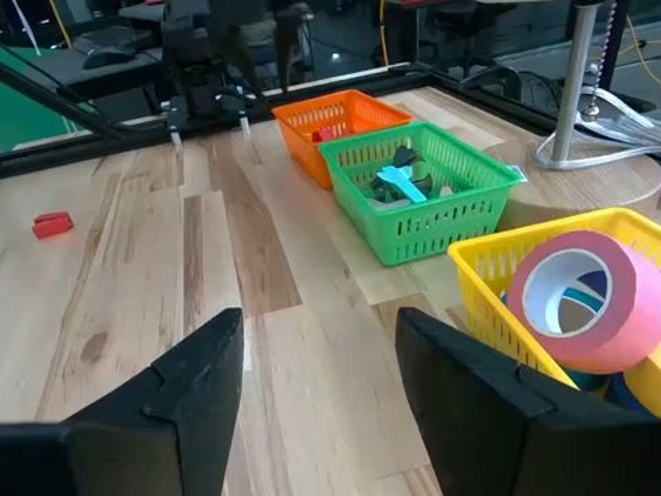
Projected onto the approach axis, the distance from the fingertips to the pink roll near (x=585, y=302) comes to 11 cm.
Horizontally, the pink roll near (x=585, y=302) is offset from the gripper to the right.
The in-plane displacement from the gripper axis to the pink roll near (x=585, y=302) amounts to 15 cm right and 5 cm down.
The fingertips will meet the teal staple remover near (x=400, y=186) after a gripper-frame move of 8 cm right, 3 cm down and 27 cm forward.
